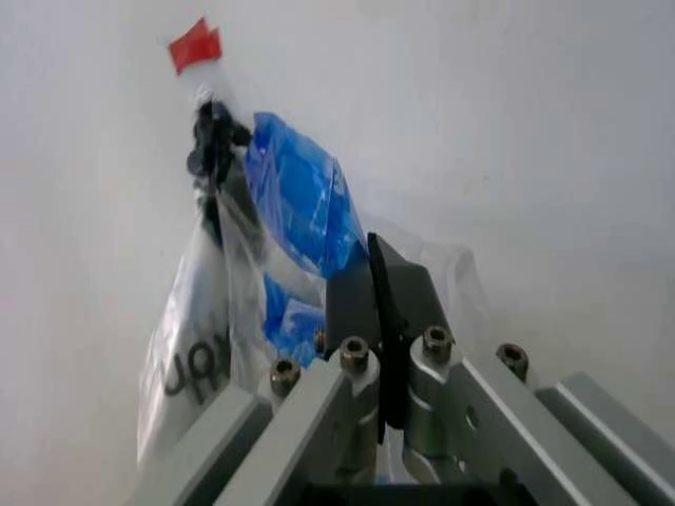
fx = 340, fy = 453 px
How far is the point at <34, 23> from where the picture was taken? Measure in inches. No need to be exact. 15
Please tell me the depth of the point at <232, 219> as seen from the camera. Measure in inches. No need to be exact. 14
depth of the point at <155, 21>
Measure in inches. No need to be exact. 14
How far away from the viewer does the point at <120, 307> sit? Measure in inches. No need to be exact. 17
